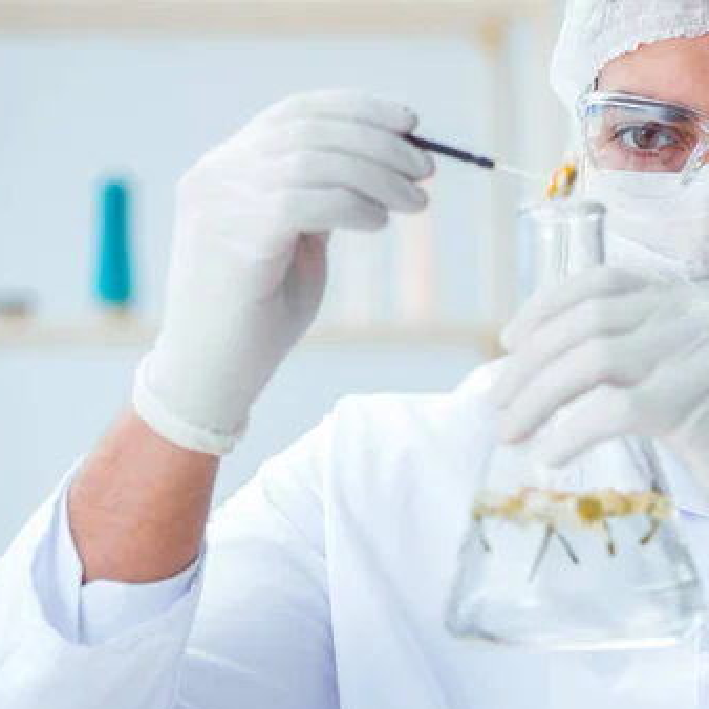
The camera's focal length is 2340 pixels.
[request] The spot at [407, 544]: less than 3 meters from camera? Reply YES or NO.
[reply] YES
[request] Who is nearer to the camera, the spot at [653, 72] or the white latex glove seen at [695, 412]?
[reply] The white latex glove seen at [695, 412]
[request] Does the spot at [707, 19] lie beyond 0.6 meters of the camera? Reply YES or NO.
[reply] YES
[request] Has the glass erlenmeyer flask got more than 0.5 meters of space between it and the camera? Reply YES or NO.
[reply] YES
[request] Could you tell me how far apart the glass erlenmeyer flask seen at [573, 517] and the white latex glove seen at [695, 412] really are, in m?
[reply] 0.066 meters
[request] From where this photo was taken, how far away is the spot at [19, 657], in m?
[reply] 0.985 meters
